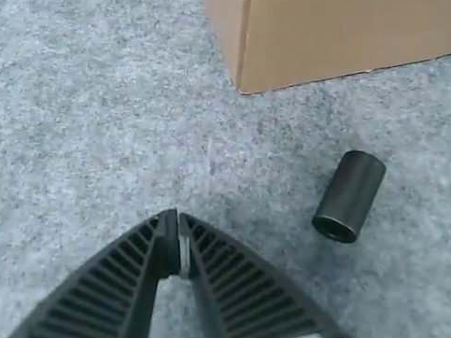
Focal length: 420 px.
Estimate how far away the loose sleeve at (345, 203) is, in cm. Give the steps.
Real size: about 3.8 cm
Edge pixels: (330, 238), (369, 153)
Size in pixels = sqrt((369 - 330)^2 + (238 - 153)^2) = 94 px
Distance from the camera = focal length * real size / size in pixels = 420 * 3.8 / 94 = 17.0 cm
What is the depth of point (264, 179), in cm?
18.3
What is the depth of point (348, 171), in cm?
16.9
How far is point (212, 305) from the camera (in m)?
0.09
